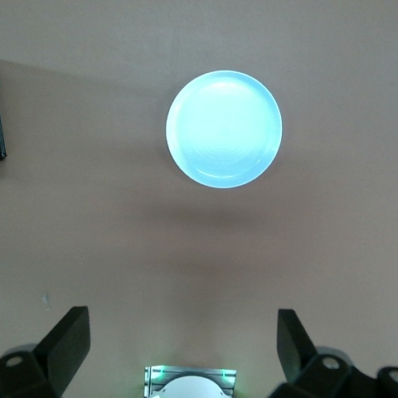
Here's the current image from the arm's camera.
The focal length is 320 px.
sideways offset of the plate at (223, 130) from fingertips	0.04 meters right
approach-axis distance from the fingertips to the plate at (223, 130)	0.38 meters
